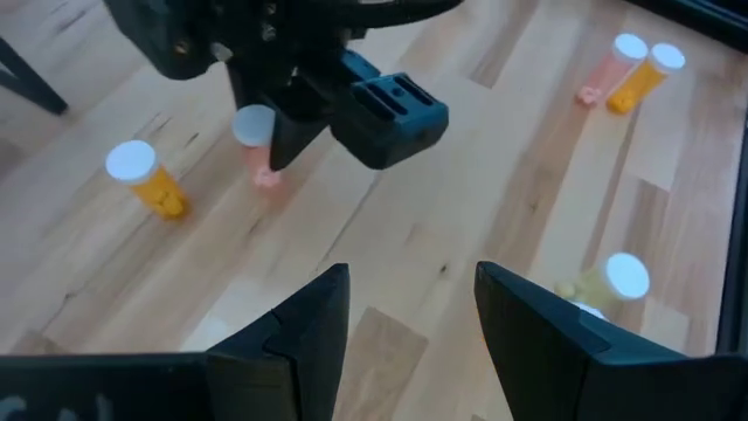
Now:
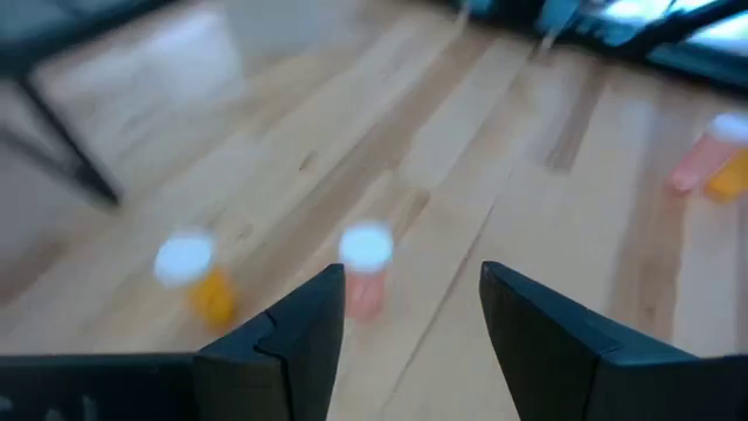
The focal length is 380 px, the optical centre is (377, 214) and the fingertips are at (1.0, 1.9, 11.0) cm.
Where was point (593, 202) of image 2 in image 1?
[507, 114]
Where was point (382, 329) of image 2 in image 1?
[304, 212]
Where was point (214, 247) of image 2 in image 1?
[162, 153]
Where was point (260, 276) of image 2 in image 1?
[206, 178]
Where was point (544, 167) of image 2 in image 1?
[469, 81]
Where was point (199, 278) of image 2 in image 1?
[146, 180]
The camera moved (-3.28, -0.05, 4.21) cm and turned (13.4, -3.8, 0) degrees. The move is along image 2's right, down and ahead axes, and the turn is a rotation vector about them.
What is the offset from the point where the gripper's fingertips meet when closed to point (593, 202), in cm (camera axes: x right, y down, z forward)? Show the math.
In image 1: (507, 114)
Lens distortion: small
Corrected for the turn = (507, 114) rotated by (-13.4, 3.8, 0) degrees = (531, 204)
Shift in x = 531 - 593 = -62 px
Pixels from centre = 531 - 377 = 154 px
Depth = (focal length × move right - pixels from centre × move ahead) / shift = (380 × (-3.28) - 154 × 4.21) / (-62) = (-1246.4 - 648.34) / (-62) = -1894.74 / (-62) = 30.6 cm
Right of the camera = (x - centre x) × depth / focal length = (593 - 377) × 30.6 / 380 = 17.4 cm
Down from the camera = (y - centre y) × depth / focal length = (202 - 214) × 30.6 / 380 = -1.0 cm
From the fingertips = (right, down, depth) - fingertips = (17.4, -1.0, 30.6) - (1.0, 1.9, 11.0) = (16.4, -2.9, 19.6) cm
Would the fingertips close on that exact spot? no
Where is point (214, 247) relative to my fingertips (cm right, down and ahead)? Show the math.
In image 1: (162, 153)
Lens distortion: small, but the parallax is too slight for a reliable depth
Estimated depth ≈ 25.6 cm
Right of the camera = (x - centre x) × depth / focal length = (214 - 377) × 25.6 / 380 = -11.0 cm
Down from the camera = (y - centre y) × depth / focal length = (247 - 214) × 25.6 / 380 = 2.2 cm
From the fingertips = (right, down, depth) - fingertips = (-11.0, 2.2, 25.6) - (1.0, 1.9, 11.0) = (-12.0, 0.3, 14.6) cm
Would the fingertips close on that exact spot? no
